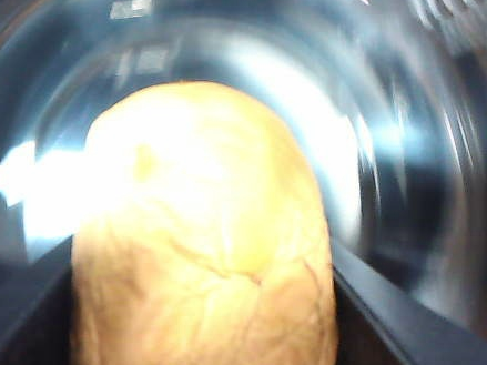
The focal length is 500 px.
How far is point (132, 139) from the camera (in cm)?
9.4
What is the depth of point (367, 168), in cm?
19.2
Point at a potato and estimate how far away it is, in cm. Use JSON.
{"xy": [203, 243], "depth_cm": 8.3}
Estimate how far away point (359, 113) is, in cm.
19.1
